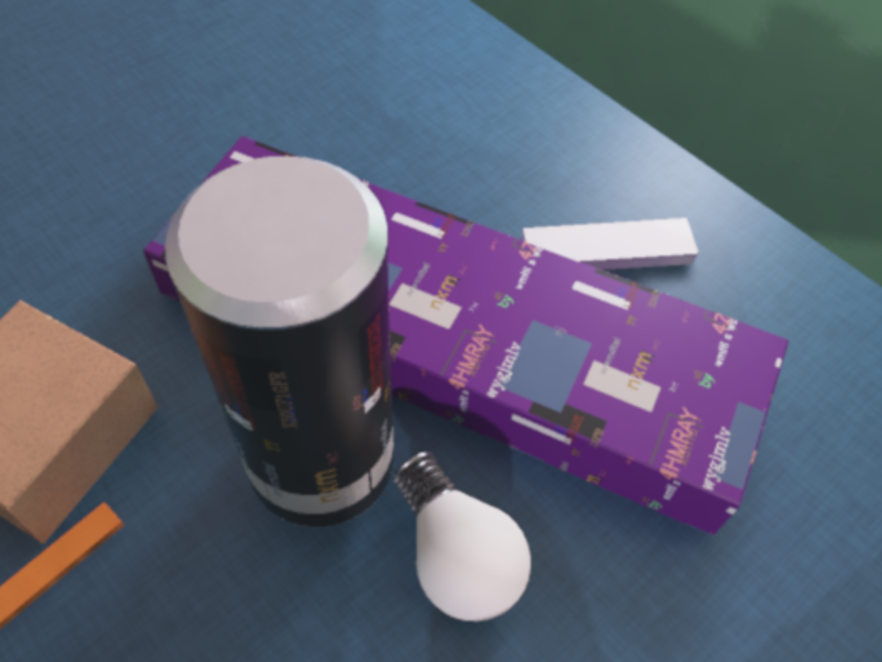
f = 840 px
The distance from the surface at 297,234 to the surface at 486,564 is 0.120 m.
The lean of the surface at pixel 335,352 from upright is 0°.
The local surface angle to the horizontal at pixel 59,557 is 1°.
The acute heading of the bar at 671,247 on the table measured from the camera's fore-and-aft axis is 81°.
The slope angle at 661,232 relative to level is 0°.
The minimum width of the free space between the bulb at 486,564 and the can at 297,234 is 0.004 m.
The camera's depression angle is 56°.
